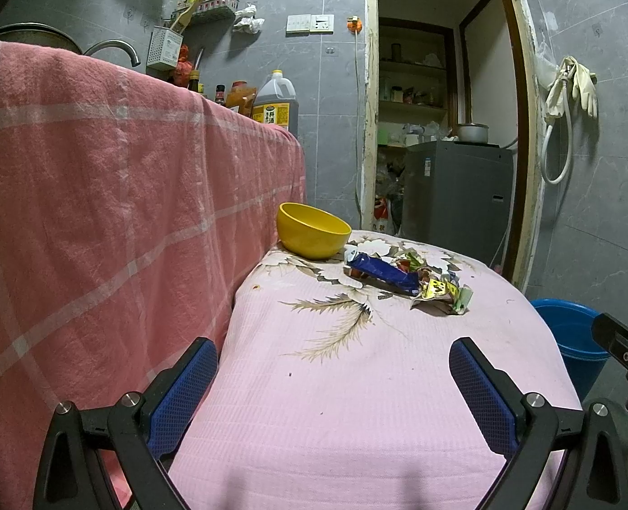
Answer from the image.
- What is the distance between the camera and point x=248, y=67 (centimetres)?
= 82.7
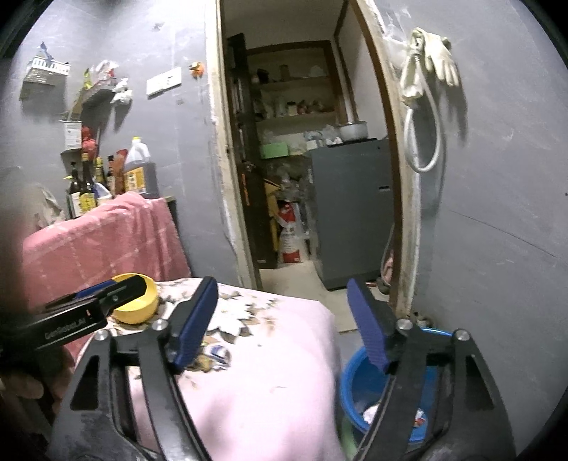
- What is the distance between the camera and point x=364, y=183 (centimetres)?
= 111.3
